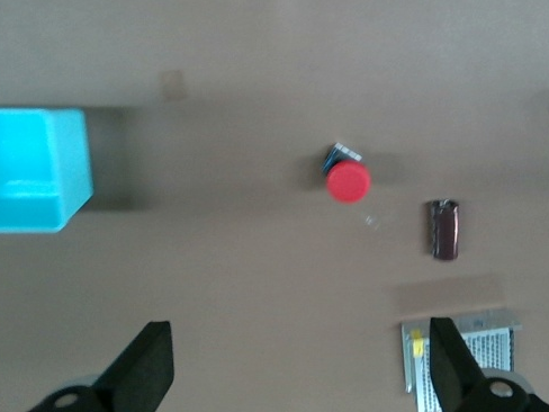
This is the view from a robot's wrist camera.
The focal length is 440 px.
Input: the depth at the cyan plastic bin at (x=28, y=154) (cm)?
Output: The camera is 43.6 cm from the cyan plastic bin at (x=28, y=154).
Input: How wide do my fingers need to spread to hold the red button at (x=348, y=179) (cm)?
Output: Probably around 3.9 cm.
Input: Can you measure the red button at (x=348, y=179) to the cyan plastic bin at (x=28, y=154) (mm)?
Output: About 325 mm, straight-line.
